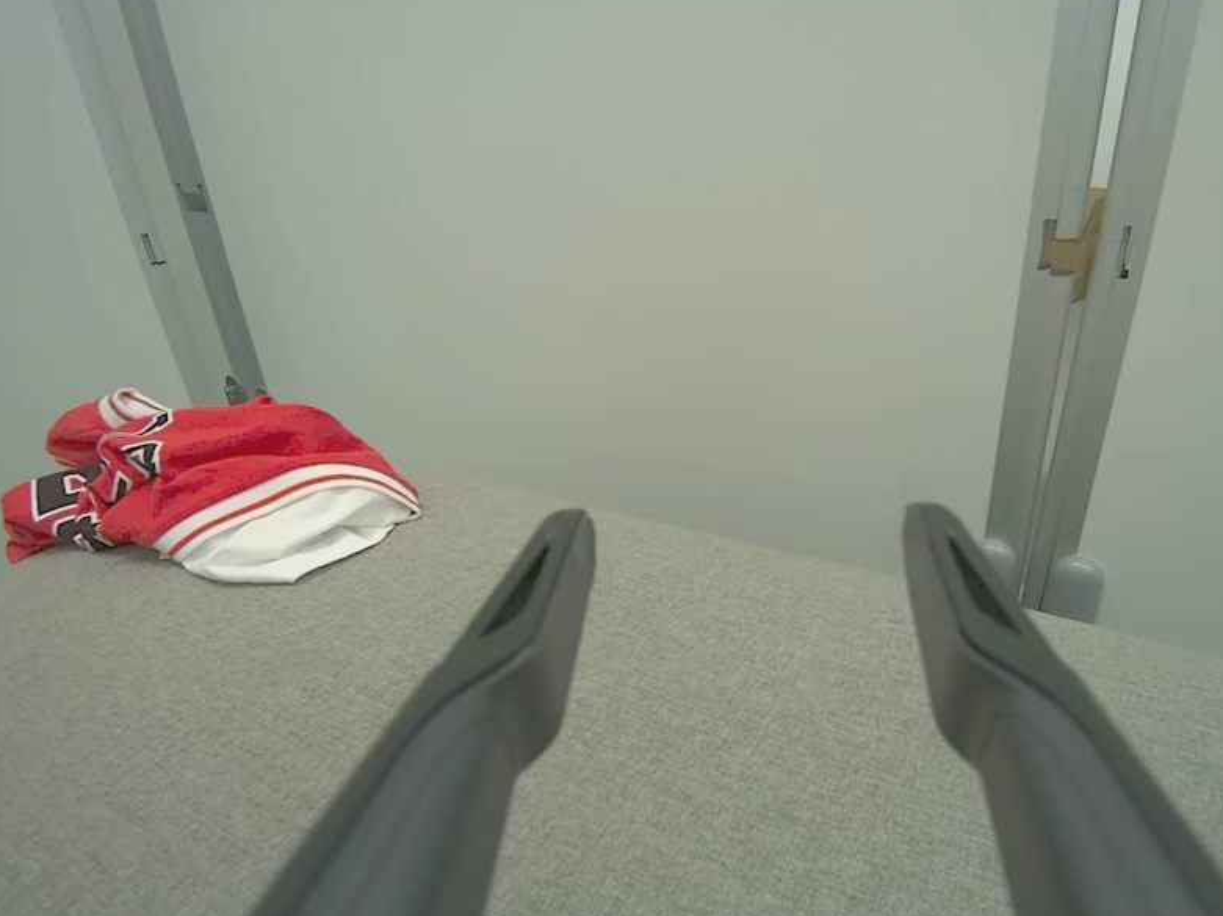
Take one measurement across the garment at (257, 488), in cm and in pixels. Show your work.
Physical size ≈ 24.4 cm
Endpoints: (31, 480), (419, 494)
Size in the image = √((419 − 31)² + (494 − 480)²) = 388 px
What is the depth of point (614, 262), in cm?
71.4
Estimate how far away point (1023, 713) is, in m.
0.08
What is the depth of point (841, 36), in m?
0.55
